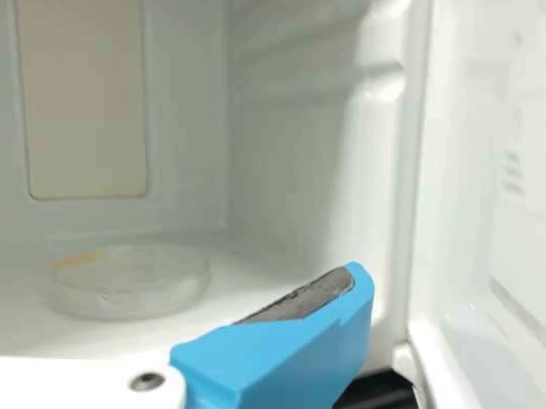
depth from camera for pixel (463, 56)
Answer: 20.5 cm
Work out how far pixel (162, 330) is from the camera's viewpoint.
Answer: 24.8 cm
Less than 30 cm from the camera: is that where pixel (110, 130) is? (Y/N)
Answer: N
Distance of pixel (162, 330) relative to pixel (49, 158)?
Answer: 25.4 cm
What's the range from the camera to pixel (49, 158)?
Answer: 43.0 cm
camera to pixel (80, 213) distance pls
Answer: 44.6 cm
